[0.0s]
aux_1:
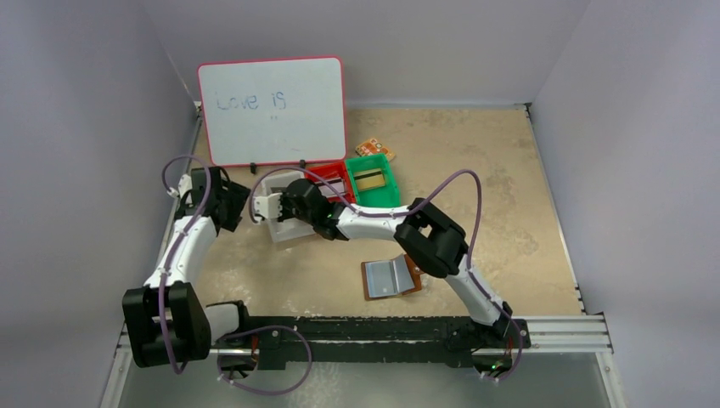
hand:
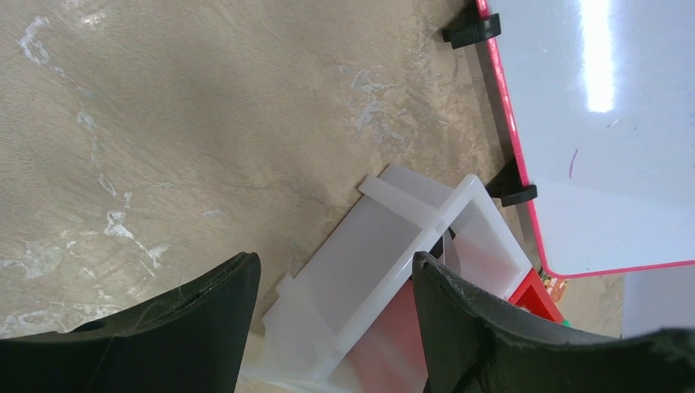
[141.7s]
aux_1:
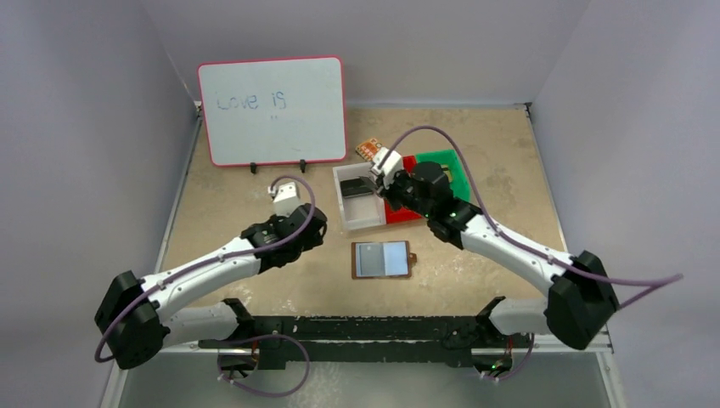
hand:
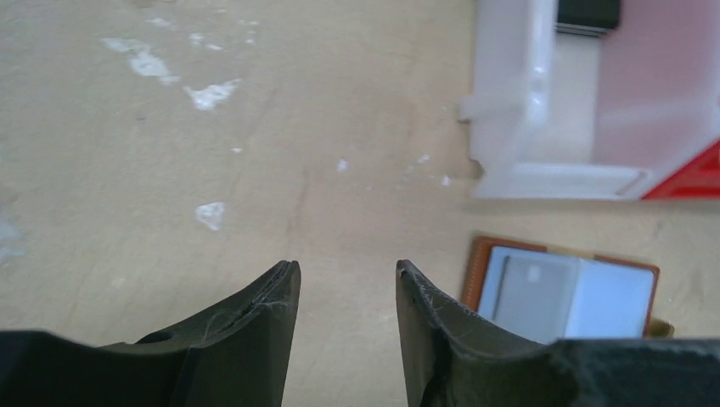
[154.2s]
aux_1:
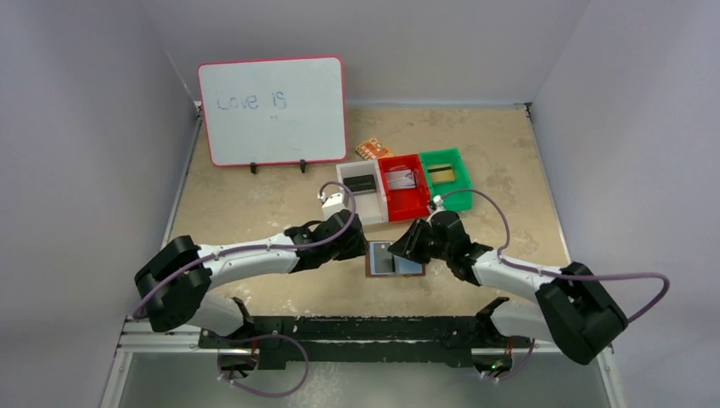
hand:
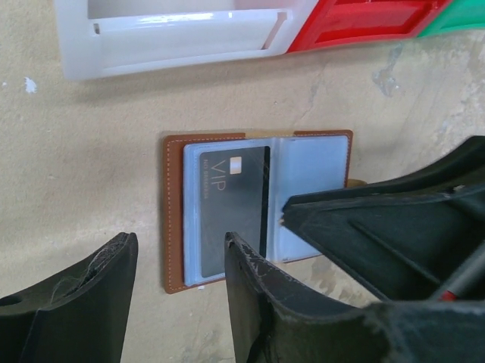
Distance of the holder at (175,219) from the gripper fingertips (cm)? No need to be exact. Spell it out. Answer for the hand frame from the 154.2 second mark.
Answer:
Six centimetres.
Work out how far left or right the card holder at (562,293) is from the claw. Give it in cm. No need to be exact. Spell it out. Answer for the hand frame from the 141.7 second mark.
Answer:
Right by fifteen centimetres.
